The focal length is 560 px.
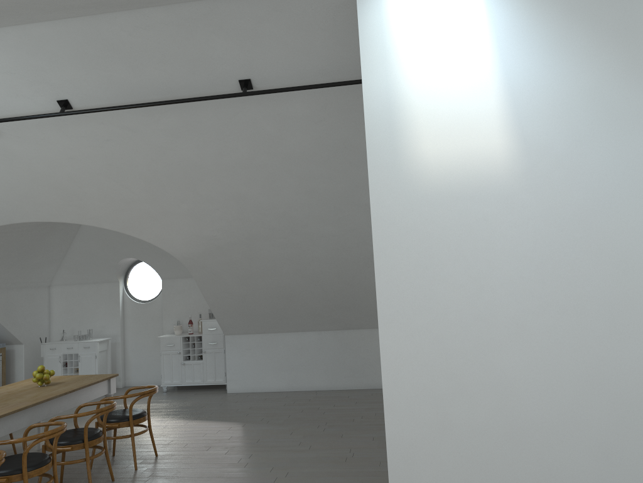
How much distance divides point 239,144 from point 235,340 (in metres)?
4.07

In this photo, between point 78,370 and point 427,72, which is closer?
point 427,72

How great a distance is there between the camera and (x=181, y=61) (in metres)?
5.20

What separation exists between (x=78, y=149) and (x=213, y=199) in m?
1.55

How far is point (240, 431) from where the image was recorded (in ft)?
21.5

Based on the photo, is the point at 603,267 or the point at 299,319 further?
the point at 299,319

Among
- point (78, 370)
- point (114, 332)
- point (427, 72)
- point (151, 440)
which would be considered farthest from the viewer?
point (114, 332)

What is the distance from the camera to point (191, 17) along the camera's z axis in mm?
4864

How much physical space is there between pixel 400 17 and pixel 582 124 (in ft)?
4.49

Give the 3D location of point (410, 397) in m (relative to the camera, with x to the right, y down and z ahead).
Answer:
(0.57, 1.09, 3.52)

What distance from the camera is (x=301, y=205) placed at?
6605mm

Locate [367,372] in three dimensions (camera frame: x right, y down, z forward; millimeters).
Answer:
(711, 2274, 8573)

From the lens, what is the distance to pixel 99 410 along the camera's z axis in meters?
4.80

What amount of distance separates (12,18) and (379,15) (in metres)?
2.93

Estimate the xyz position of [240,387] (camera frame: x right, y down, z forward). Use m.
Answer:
(-1.28, 2.59, 8.85)

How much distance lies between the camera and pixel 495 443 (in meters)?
3.42

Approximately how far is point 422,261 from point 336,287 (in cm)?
431

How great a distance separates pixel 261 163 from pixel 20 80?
249 centimetres

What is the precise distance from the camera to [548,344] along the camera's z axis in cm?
343

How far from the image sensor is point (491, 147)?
3.58m

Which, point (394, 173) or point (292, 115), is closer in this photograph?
point (394, 173)

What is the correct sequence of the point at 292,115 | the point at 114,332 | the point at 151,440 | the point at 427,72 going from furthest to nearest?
the point at 114,332 > the point at 151,440 > the point at 292,115 > the point at 427,72

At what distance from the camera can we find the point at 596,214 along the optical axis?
3.45 meters
